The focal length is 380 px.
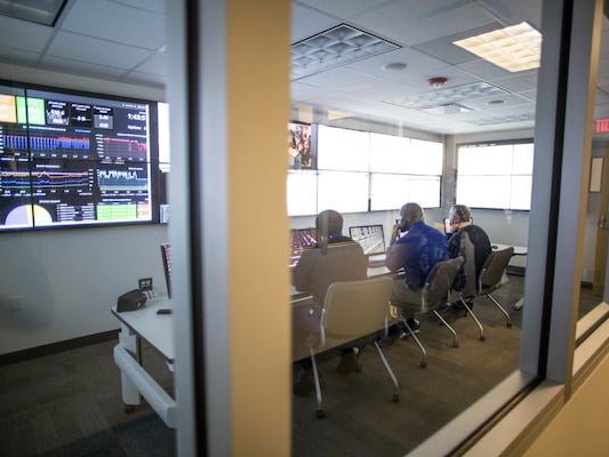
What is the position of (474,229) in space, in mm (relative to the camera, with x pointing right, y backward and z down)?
(1752, -3864, 6)

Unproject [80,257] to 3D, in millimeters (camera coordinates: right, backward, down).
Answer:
(-1979, -3416, 258)

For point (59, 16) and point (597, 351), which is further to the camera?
point (59, 16)

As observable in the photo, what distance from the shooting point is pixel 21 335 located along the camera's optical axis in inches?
125

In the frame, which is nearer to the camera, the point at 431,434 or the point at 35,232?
the point at 431,434

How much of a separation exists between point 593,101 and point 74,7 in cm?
250

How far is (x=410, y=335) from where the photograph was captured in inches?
129

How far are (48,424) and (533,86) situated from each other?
4.53m

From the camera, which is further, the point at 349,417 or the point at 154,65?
the point at 154,65

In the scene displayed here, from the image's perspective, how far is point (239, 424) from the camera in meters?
0.47

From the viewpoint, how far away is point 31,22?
232 cm

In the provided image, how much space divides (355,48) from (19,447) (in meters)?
3.20

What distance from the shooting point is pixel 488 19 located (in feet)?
7.33

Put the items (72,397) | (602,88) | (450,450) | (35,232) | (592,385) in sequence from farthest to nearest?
1. (35,232)
2. (72,397)
3. (602,88)
4. (592,385)
5. (450,450)

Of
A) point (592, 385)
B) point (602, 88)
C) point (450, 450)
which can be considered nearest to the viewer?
point (450, 450)

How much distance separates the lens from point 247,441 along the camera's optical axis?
480 mm

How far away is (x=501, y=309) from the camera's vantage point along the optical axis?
3994 mm

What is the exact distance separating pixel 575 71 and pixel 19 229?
369 centimetres

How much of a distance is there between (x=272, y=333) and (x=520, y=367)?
1274 millimetres

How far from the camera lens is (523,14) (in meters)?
2.17

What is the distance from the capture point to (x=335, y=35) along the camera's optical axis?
244 centimetres

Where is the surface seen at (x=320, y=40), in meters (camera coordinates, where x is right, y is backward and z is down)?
(0.11, -2.51, -1.24)

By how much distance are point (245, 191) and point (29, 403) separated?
3.01 meters
